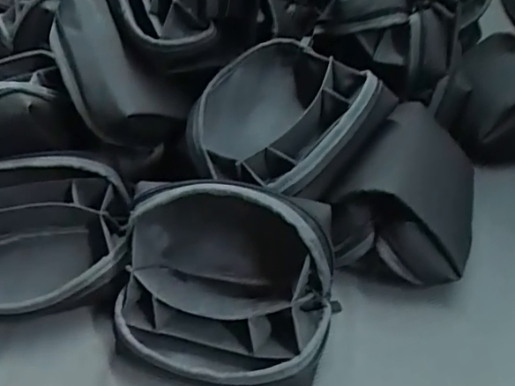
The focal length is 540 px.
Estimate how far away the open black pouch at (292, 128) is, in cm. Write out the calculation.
Endpoints: (308, 46), (201, 175)
Actual span ≈ 14.7 cm
Apparent span = sqrt((308 - 201)^2 + (175 - 46)^2) = 168 px
Depth = focal length * actual span / apparent span = 540 * 14.7 / 168 = 47.2 cm
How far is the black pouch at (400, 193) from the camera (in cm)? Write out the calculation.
Endpoints: (414, 102), (414, 283)
Actual span ≈ 16.2 cm
Apparent span = 283 - 102 = 181 px
Depth = focal length * actual span / apparent span = 540 * 16.2 / 181 = 48.3 cm
